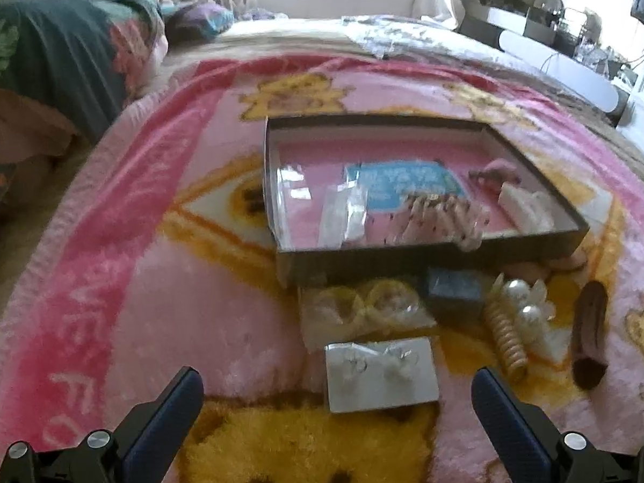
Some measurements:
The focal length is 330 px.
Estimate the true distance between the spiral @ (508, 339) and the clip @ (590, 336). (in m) It comes to 0.090 m.
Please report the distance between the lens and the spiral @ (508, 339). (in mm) It's about 202 mm away.
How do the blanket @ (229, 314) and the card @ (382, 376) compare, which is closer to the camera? I'd say the card.
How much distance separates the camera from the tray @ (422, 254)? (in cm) Depth: 22.5 cm.
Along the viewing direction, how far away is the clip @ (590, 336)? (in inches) The depth is 8.2 in.
